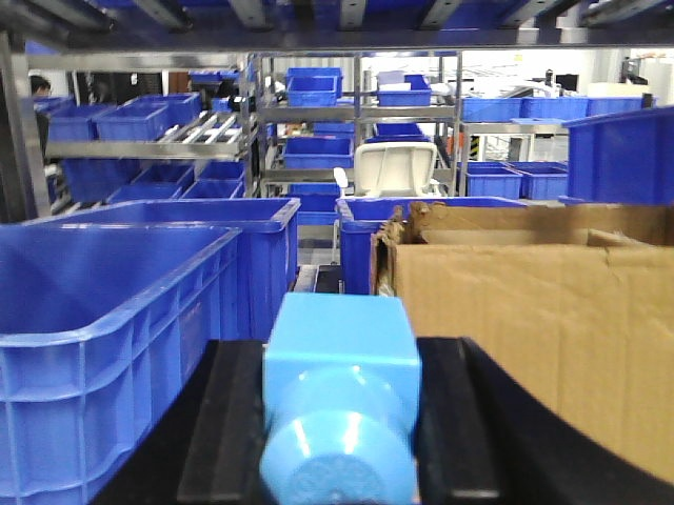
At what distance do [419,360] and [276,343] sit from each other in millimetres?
27

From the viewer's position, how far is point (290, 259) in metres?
0.879

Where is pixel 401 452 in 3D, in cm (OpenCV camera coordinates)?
(1.0, 3.5, 8.5)

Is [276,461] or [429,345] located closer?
[276,461]

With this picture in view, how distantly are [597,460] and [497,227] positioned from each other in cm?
58.5

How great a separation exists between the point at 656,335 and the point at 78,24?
91.6 centimetres

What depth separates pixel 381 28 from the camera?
957 mm

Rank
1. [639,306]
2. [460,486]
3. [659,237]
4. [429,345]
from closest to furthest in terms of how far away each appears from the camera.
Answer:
[460,486], [429,345], [639,306], [659,237]

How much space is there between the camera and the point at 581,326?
342 mm

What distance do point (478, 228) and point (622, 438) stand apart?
0.320 meters

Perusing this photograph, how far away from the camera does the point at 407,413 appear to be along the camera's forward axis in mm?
95

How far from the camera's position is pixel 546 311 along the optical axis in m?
0.344

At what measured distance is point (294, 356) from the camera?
96 millimetres

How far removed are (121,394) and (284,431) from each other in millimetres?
240

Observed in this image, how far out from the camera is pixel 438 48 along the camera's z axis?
94.7 centimetres

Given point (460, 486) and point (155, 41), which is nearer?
point (460, 486)

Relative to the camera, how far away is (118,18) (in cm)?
91.5

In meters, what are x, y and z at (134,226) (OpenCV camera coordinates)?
(-0.241, -0.012, 0.625)

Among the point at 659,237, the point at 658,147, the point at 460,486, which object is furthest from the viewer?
the point at 658,147

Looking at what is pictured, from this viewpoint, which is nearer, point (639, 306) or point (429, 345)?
point (429, 345)

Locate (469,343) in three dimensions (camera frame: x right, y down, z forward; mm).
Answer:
(28, 22, 109)

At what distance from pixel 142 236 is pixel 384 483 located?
596 mm

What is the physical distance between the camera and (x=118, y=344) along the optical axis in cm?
27.9
